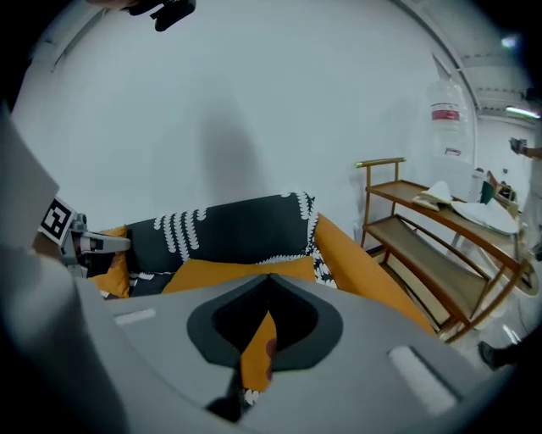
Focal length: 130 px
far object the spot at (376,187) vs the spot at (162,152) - the spot at (376,187)
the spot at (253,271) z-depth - 40.0 cm
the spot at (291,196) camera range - 55.0 cm
